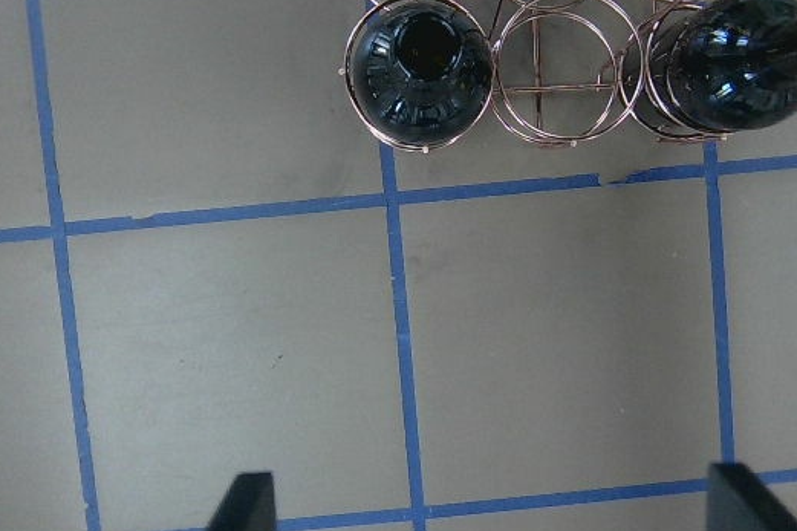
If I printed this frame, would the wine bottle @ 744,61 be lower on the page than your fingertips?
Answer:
No
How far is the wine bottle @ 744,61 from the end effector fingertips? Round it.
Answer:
About 27 cm
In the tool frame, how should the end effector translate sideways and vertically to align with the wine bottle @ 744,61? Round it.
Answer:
Right by 14 cm, then up by 12 cm
